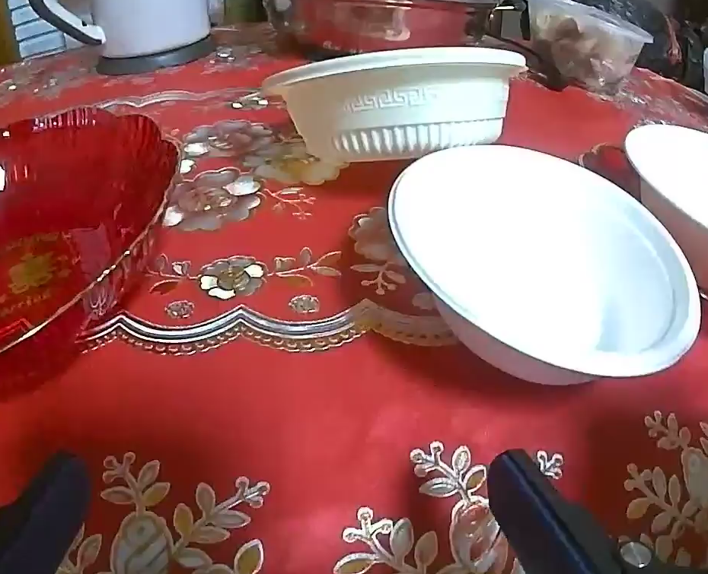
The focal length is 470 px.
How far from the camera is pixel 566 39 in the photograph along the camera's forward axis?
43.8 cm

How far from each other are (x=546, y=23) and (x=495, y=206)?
1.296 feet

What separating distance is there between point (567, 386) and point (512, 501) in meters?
0.090

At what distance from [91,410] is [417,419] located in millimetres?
117

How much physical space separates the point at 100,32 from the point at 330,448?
1.548 feet

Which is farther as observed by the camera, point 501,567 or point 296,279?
point 296,279

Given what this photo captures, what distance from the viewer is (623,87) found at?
0.514 metres

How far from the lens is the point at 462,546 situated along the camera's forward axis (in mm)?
124

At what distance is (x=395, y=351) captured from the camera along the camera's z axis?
17.7cm

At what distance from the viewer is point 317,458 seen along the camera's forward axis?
0.143 metres

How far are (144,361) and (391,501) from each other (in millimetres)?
104

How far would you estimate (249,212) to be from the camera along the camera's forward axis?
0.771ft

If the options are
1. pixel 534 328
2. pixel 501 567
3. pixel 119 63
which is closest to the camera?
pixel 501 567

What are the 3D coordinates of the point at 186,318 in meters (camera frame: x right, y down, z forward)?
(-0.068, 0.012, 0.182)

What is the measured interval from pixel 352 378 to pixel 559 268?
4.38 inches

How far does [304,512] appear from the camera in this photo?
0.129 meters

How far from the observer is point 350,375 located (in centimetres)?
16.8

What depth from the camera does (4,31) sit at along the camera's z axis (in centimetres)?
76.7

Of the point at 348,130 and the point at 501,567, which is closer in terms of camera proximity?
the point at 501,567

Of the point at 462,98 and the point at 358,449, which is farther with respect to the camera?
the point at 462,98

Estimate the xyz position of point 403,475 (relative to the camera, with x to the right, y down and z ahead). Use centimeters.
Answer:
(1.7, 6.0, 14.1)

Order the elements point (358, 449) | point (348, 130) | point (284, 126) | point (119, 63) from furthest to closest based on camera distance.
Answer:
point (119, 63) → point (284, 126) → point (348, 130) → point (358, 449)

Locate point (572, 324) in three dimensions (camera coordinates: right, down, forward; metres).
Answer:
(0.094, 0.014, 0.186)
